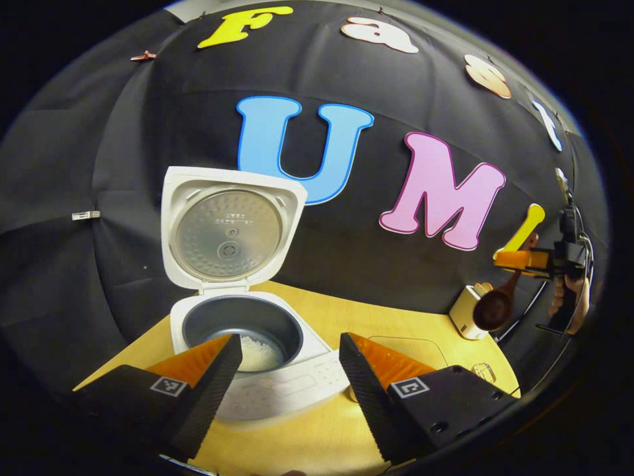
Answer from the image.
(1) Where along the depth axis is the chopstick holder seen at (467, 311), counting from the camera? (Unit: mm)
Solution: 579 mm
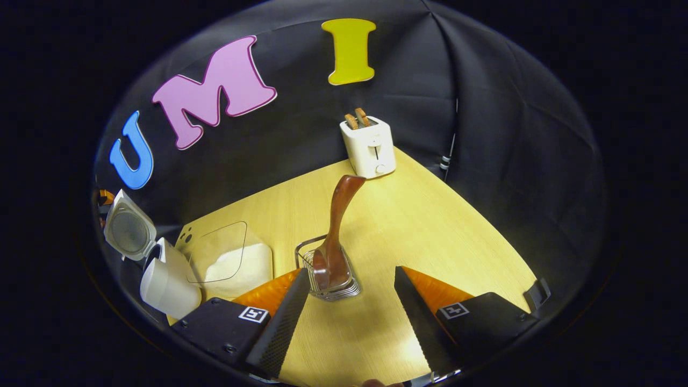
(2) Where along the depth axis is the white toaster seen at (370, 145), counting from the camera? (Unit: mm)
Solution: 424 mm
